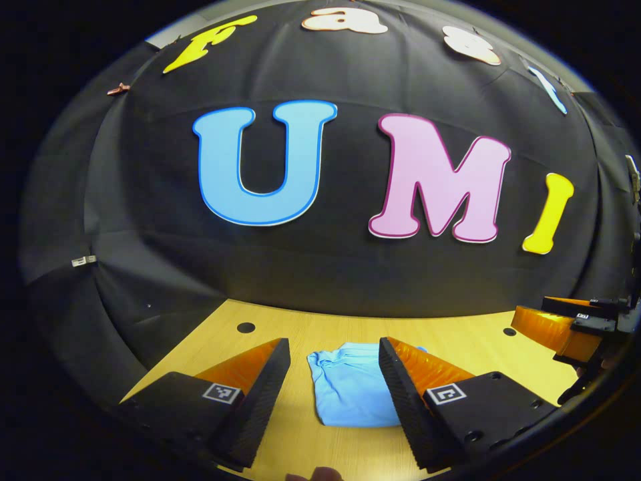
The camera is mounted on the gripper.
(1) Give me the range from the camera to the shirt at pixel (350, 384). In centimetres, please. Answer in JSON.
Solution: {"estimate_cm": 34.2}
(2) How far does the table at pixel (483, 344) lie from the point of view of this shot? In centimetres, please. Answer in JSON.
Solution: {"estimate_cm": 40.6}
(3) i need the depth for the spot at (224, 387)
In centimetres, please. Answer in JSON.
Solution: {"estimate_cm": 6.7}
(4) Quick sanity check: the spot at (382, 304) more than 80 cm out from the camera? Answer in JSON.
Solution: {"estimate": false}
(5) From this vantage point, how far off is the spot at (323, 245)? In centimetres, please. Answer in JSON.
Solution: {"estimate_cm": 47.9}
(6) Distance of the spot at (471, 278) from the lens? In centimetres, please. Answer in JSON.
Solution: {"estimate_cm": 46.7}
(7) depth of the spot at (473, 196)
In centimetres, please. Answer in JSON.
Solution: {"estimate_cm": 38.4}
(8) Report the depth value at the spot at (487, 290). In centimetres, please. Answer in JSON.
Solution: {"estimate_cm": 47.8}
